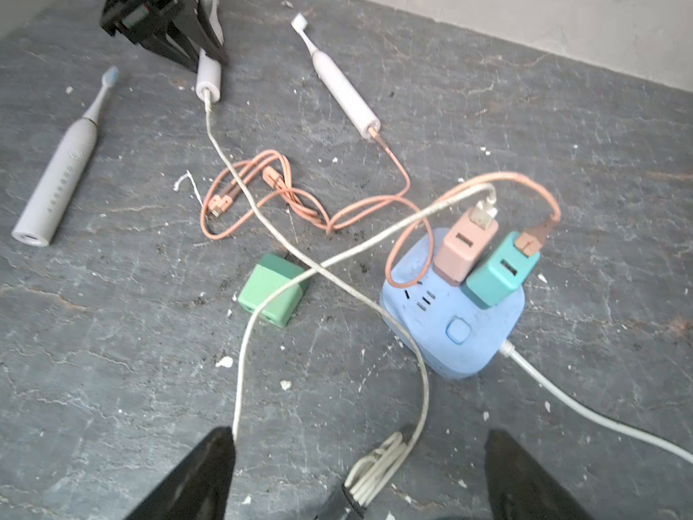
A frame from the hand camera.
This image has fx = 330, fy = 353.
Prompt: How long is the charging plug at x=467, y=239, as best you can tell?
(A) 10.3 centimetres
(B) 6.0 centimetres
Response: B

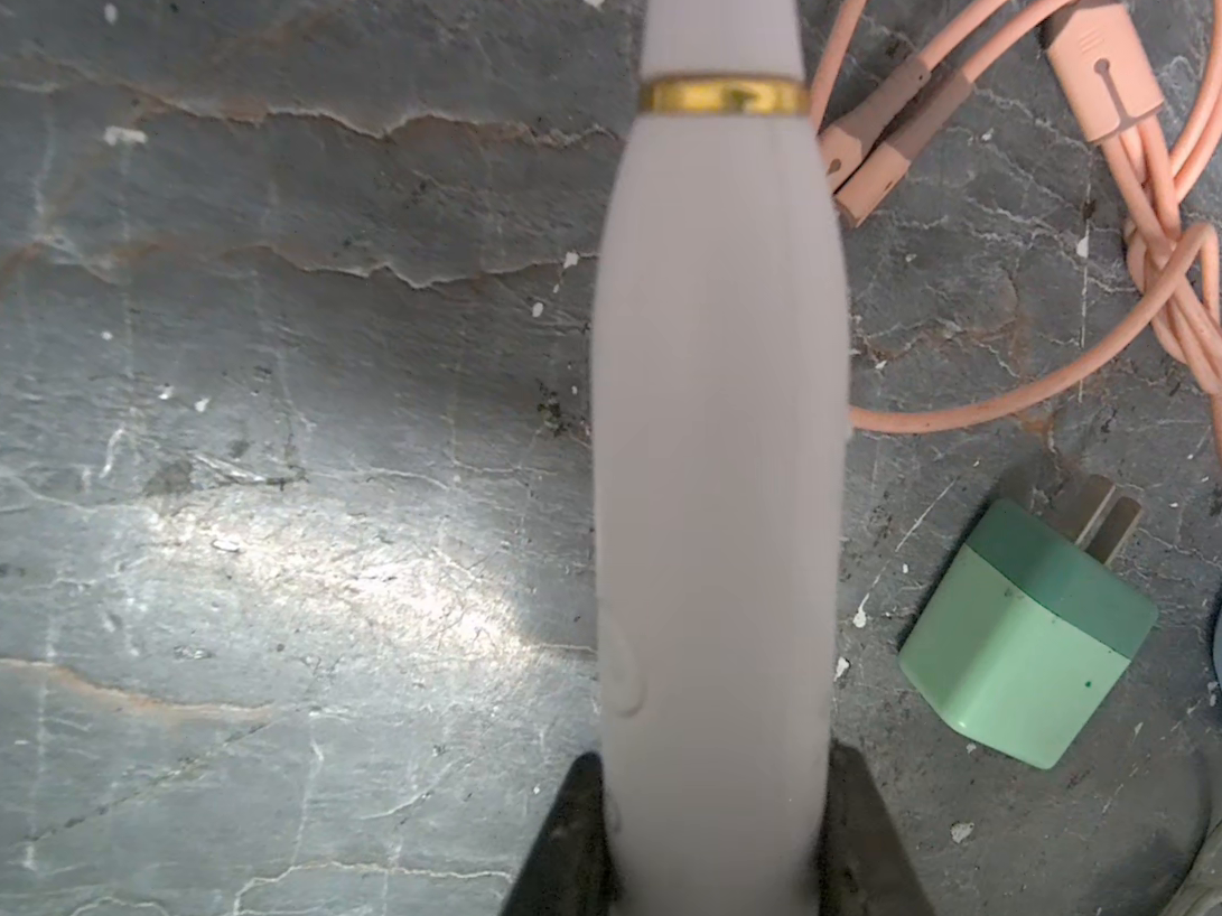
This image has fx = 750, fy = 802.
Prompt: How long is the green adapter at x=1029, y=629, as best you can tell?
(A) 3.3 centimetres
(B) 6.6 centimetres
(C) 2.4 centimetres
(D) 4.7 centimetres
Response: B

